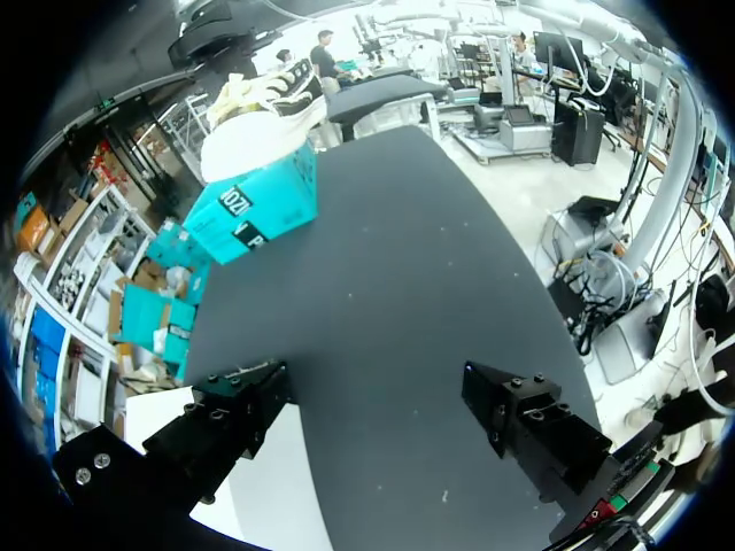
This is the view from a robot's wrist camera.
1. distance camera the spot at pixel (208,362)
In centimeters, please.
roughly 38.0 cm
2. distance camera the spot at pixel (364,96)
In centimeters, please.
roughly 124.4 cm
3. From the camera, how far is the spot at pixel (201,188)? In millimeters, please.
roughly 3032 mm
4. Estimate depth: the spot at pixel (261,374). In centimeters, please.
roughly 8.7 cm
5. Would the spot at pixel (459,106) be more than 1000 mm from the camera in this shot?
yes
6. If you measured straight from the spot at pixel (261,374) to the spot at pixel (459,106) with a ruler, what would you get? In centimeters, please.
roughly 350.6 cm
